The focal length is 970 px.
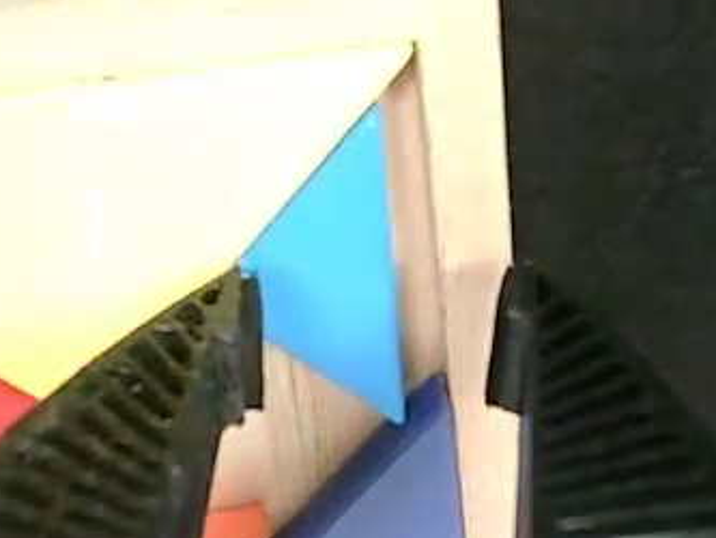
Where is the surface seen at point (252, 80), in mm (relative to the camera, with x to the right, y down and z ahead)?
(-15, -26, 133)

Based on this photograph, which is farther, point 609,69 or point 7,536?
point 609,69

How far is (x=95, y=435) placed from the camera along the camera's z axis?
100 millimetres

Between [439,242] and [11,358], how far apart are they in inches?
2.65

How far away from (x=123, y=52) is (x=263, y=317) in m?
0.046

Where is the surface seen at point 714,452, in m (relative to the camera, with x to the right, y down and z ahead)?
(0.035, 0.018, 0.101)

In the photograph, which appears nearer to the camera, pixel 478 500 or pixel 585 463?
pixel 585 463

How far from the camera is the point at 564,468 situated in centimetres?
9.9

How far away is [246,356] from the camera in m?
0.128

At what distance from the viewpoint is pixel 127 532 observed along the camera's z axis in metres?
0.089

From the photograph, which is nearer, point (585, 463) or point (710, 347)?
point (585, 463)

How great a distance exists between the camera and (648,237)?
0.508 ft

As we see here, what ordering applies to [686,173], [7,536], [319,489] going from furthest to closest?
[319,489] > [686,173] > [7,536]

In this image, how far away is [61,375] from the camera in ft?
0.498

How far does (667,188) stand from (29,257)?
0.319 ft

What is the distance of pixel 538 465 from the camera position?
99mm

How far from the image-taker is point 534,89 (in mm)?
142

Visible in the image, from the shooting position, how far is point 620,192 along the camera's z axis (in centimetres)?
15.1

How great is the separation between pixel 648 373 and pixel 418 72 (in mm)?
52

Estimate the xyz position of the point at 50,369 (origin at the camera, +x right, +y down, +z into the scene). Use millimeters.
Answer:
(-47, 15, 151)

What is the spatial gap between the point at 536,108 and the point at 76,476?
0.085 metres

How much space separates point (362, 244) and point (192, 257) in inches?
1.00

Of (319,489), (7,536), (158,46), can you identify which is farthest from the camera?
(319,489)
